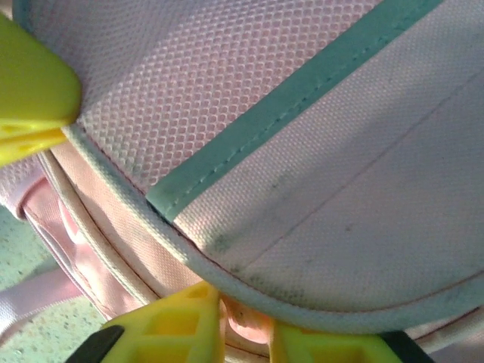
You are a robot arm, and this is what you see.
[request] If this image were split down the middle into two tiles, which tile would hold the teal strip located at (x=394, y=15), right or left?
[reply] Right.
[request] Suppose the left side of the image were blacked out. Would the teal strip be hidden?
[reply] No.
